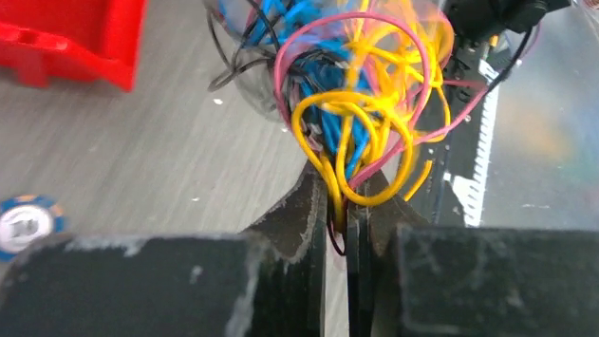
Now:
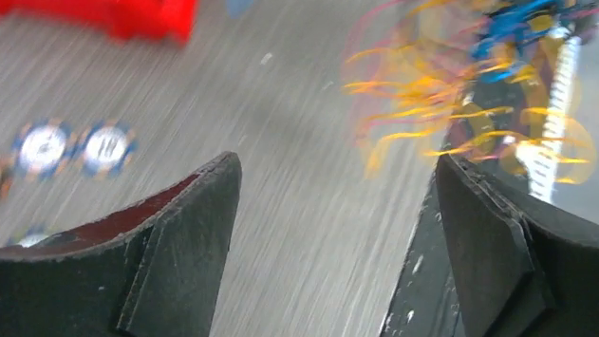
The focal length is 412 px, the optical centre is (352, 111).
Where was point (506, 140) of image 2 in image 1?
[444, 177]
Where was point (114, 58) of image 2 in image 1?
[30, 104]
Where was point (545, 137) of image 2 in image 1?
[474, 170]
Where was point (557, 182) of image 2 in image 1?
[483, 213]
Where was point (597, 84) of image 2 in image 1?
[513, 118]
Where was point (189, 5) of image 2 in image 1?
[135, 44]
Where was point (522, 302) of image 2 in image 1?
on the gripper
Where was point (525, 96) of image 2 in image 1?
[459, 132]
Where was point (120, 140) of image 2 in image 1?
[46, 213]
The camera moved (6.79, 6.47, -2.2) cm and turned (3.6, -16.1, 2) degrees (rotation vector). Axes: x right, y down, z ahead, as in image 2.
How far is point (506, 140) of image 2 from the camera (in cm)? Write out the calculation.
Same point in image 1: (444, 177)
Lens distortion: small
Without the rotation = (444, 177) rotated by (-3.6, 16.1, -2) degrees = (583, 207)
Parallax in x = 583 − 506 = 77 px
Pixels from centre = 583 − 352 = 231 px
Depth = (focal length × move right − pixels from centre × move ahead) ÷ parallax = (412 × 6.79 − 231 × (-2.2)) ÷ 77 = (2797.48 − (-508.2)) ÷ 77 = 3305.68 ÷ 77 = 42.9 cm
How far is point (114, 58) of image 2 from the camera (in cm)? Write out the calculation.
Same point in image 1: (30, 104)
Lens distortion: small
Without the rotation = (30, 104) rotated by (-3.6, 16.1, -2) degrees = (186, 137)
Parallax in y = 137 − 58 = 79 px
Pixels from centre = 137 − 111 = 26 px
Depth = (focal length × move down − pixels from centre × move ahead) ÷ parallax = (412 × 6.47 − 26 × (-2.2)) ÷ 79 = (2665.64 − (-57.2)) ÷ 79 = 2722.84 ÷ 79 = 34.5 cm
